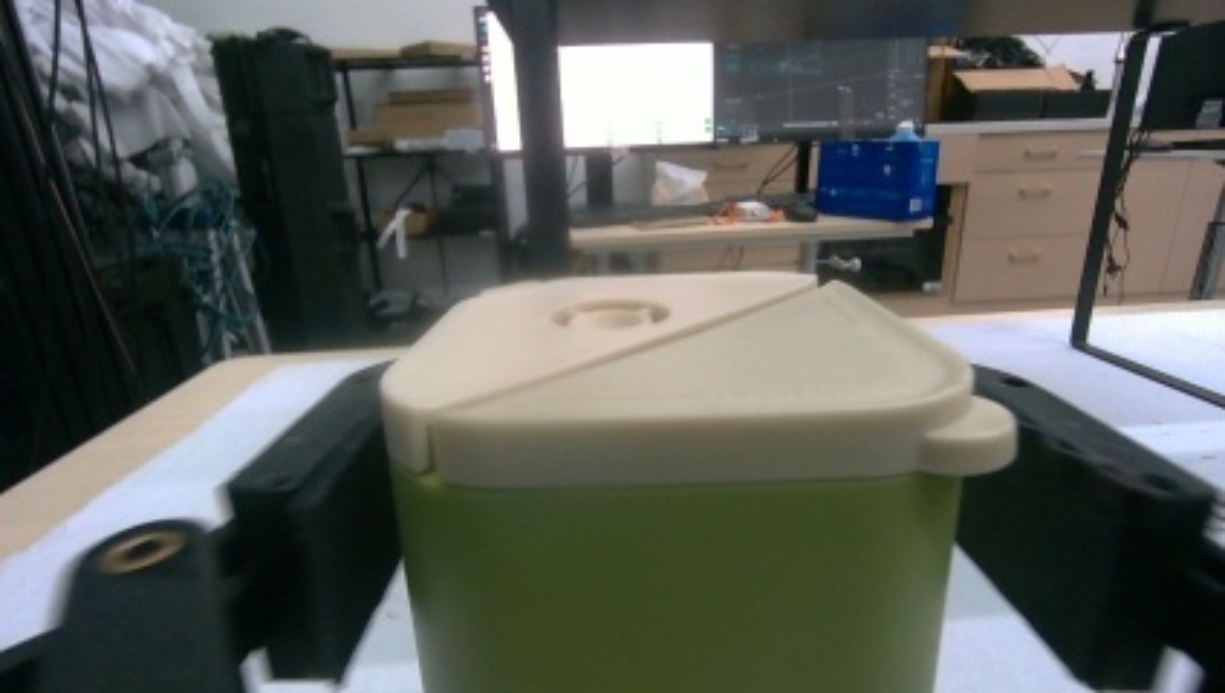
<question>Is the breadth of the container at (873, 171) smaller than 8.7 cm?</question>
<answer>No</answer>
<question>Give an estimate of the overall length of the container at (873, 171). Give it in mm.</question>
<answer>244 mm</answer>
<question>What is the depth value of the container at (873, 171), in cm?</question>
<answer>133.5 cm</answer>
